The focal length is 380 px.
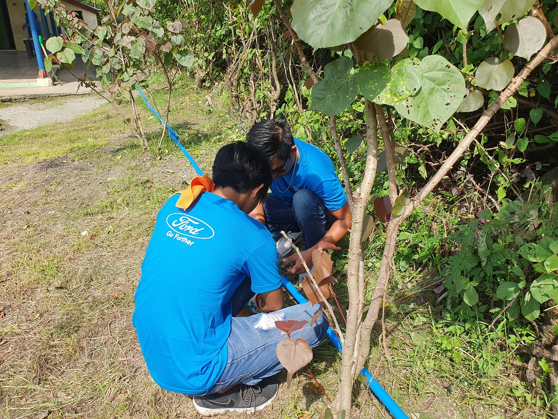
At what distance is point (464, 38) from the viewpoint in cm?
82

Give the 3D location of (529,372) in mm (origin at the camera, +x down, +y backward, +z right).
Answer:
(683, -1589, 1053)

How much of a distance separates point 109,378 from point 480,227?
2.00 meters

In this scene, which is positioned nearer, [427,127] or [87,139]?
[427,127]

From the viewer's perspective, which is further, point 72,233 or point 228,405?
point 72,233

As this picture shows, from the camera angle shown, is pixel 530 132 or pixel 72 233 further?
pixel 72 233

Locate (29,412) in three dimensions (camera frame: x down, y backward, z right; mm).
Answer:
(890, -1660, -1095)

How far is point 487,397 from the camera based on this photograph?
1.60m

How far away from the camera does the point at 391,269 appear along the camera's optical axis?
2273 millimetres

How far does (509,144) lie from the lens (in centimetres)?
210

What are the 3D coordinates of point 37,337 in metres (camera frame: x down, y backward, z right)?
(0.69, -2.03, -1.30)

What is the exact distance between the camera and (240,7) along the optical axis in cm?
440

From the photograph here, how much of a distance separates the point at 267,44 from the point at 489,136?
2778 millimetres

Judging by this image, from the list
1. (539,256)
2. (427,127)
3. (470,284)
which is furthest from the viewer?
(470,284)

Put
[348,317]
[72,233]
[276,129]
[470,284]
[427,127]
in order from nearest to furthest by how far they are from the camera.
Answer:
[427,127] < [348,317] < [470,284] < [276,129] < [72,233]

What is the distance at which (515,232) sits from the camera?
1683mm

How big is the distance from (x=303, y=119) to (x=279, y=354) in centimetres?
270

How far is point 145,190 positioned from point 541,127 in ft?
10.2

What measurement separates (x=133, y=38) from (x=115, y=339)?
2934 mm

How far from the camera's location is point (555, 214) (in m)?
1.63

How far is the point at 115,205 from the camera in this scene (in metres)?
3.31

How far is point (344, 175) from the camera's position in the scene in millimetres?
1054

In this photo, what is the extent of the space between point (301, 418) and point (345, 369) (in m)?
0.60
